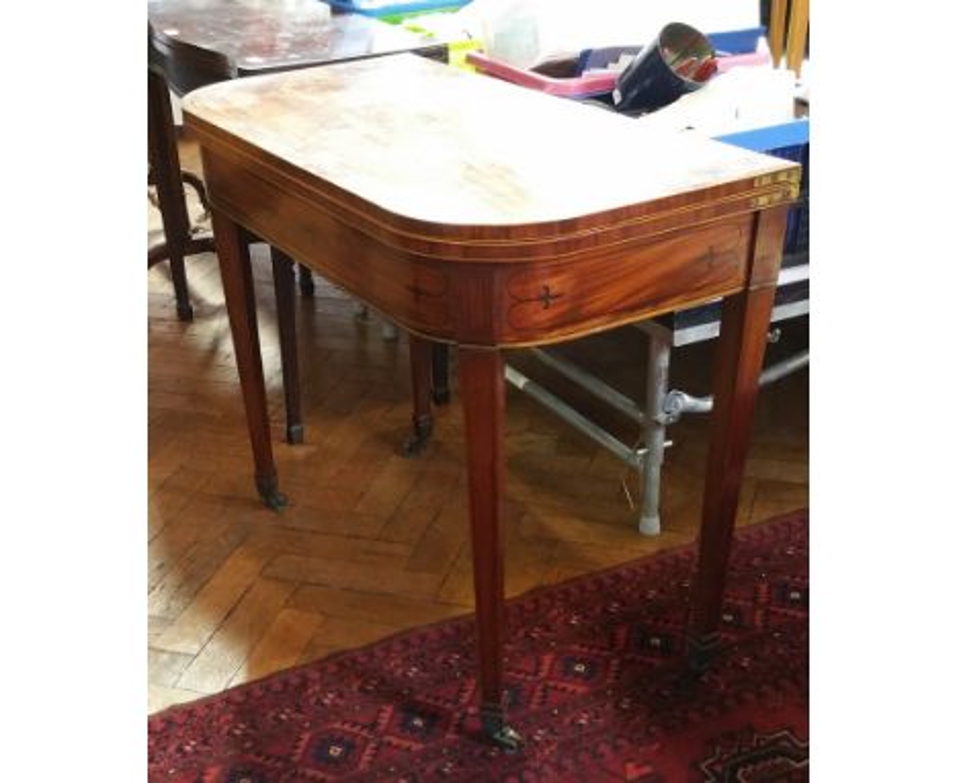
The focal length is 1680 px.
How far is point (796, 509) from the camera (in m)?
3.081
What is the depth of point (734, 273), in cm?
228.0
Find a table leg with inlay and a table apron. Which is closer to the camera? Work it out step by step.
Table leg with inlay: pixel (732, 429), depth ~ 240.4 cm
Table apron: pixel (490, 283), depth ~ 210.9 cm
Comparison: 210.9 < 240.4
Closer: table apron
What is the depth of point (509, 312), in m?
2.131
